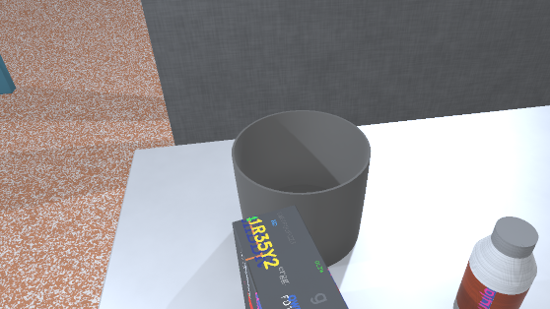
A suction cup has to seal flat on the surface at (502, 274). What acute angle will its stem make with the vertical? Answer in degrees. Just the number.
63
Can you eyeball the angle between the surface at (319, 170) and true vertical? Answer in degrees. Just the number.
2
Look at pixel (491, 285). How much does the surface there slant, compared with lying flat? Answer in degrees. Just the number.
89
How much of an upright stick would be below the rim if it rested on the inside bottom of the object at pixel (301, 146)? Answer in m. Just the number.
0.103
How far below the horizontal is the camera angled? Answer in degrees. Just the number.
38
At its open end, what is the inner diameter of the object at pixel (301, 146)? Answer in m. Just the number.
0.127
